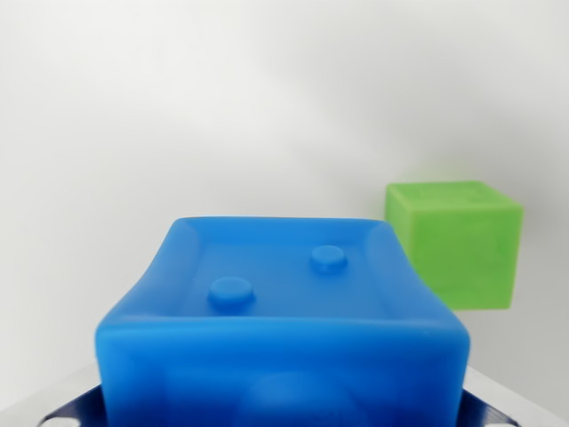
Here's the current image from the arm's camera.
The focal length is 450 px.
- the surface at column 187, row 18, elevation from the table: 0.0in
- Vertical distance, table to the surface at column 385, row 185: 0.0in
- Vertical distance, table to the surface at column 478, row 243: 2.0in
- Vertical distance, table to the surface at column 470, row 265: 2.0in
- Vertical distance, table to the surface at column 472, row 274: 2.0in
